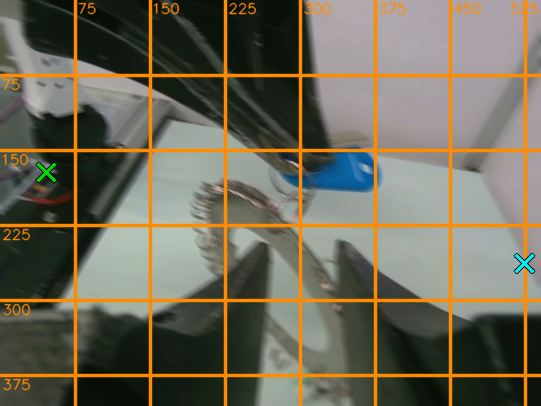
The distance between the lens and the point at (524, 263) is 59 cm.
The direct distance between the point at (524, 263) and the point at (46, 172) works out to 83 cm.
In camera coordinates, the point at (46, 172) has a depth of 64 cm.
